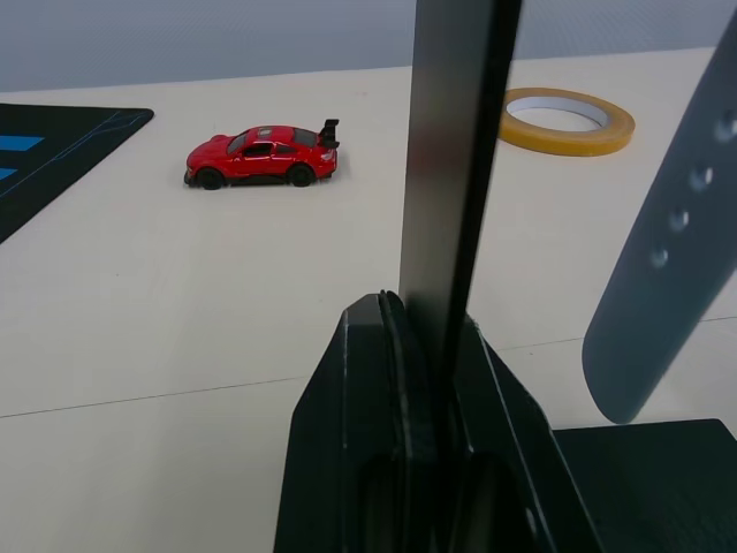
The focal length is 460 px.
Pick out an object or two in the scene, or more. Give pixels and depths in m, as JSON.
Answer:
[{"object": "strap", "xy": [675, 232], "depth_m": 0.087}]

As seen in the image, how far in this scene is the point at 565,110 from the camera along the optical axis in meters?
0.390

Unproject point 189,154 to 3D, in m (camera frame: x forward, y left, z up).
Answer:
(0.309, 0.119, 0.085)

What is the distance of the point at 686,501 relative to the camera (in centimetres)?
12.9

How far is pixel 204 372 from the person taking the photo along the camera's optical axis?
0.597 feet

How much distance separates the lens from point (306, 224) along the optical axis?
0.266 m

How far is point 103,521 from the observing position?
0.139 metres

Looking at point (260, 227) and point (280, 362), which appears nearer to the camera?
point (280, 362)

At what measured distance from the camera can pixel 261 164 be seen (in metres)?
0.297

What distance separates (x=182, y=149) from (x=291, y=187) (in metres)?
0.111

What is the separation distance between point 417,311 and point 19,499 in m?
0.152

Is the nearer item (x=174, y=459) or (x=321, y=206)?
(x=174, y=459)

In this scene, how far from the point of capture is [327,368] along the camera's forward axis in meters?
0.069

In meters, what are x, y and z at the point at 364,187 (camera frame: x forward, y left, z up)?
(0.297, -0.001, 0.060)

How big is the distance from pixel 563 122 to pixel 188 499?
37.4cm

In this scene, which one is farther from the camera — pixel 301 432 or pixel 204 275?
pixel 204 275

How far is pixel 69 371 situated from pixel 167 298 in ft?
0.166

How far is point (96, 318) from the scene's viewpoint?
20.7cm
